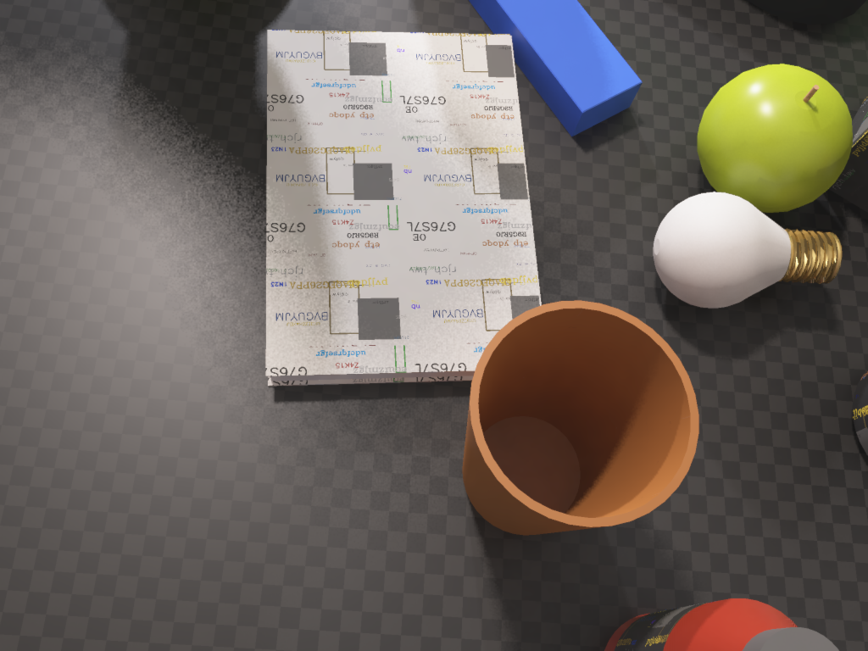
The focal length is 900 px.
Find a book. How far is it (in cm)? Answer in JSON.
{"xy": [392, 205], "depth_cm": 43.8}
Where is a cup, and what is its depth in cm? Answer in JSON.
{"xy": [576, 421], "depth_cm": 40.1}
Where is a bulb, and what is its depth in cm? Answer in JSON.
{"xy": [736, 252], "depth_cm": 40.6}
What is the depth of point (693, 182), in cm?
47.9
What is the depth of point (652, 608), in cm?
39.8
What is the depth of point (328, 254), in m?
0.425
